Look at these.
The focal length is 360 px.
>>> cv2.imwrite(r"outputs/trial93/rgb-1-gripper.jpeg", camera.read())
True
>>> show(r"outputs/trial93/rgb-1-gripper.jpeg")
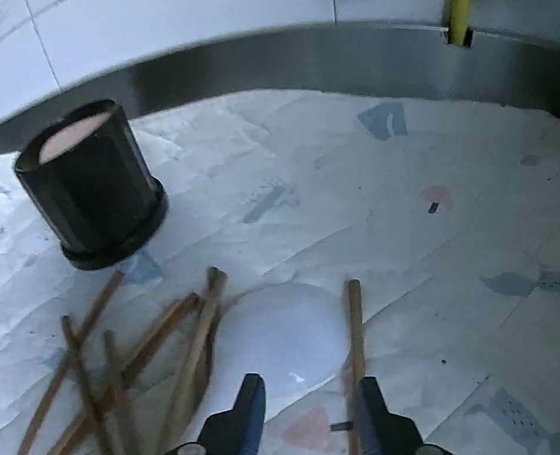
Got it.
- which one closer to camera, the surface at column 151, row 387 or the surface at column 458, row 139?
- The surface at column 151, row 387.
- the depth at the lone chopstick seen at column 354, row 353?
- 18.8 cm.
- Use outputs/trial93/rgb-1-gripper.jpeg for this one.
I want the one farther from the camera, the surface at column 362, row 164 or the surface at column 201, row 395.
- The surface at column 362, row 164.
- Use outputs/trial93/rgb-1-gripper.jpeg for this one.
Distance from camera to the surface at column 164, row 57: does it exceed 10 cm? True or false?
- True.
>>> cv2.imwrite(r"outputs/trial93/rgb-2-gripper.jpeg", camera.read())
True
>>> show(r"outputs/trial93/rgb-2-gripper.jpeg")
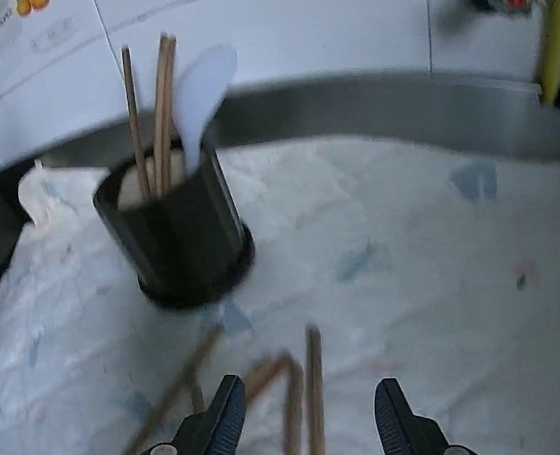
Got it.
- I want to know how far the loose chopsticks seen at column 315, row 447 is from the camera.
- 18.3 cm.
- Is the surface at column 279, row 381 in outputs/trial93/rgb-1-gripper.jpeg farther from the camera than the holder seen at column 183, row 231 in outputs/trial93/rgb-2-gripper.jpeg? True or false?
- False.
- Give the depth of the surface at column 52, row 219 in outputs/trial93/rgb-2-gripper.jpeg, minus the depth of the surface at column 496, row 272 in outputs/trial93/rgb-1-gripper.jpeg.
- 26.3 cm.
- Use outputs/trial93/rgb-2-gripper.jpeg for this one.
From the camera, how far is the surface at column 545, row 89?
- 26.0 cm.
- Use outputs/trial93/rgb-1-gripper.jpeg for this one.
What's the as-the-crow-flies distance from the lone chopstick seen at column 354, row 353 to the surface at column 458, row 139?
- 23.6 cm.
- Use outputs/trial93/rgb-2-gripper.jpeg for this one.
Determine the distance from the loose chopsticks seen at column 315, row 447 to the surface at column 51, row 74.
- 50.9 cm.
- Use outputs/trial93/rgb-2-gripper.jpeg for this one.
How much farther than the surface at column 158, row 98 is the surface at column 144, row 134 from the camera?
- 9.3 cm.
